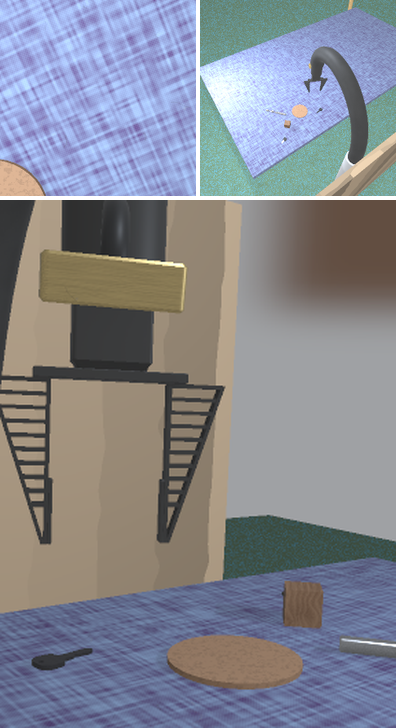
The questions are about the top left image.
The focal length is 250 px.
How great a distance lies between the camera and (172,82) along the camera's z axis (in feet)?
0.73

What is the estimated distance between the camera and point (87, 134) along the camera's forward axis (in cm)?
23.5

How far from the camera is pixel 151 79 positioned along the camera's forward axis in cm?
22.5

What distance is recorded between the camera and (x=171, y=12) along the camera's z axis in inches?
8.56

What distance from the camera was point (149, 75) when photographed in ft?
0.74

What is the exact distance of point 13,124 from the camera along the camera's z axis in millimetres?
239
